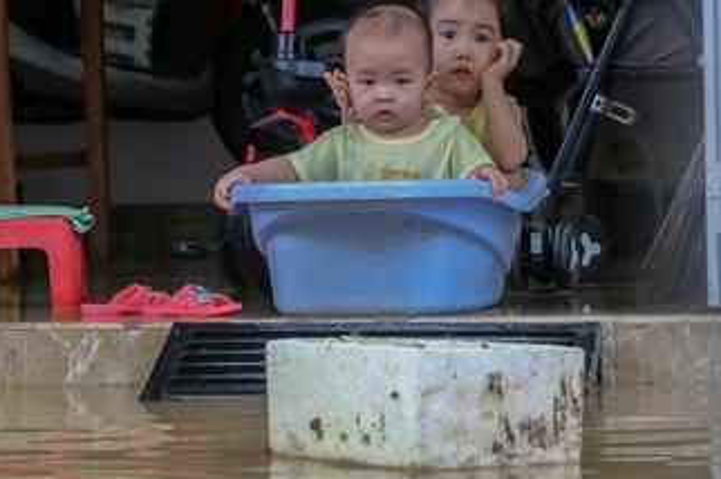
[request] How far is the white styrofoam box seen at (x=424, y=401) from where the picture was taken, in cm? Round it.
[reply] 440 centimetres.
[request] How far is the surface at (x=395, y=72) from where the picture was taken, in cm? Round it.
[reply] 560 centimetres.
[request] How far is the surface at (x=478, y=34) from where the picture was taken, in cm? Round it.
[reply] 592 centimetres.
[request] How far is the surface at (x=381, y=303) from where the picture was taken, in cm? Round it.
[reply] 553 centimetres.
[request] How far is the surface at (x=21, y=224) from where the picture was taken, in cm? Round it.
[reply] 590 centimetres.
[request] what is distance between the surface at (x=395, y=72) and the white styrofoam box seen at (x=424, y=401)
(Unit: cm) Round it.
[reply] 130 centimetres.
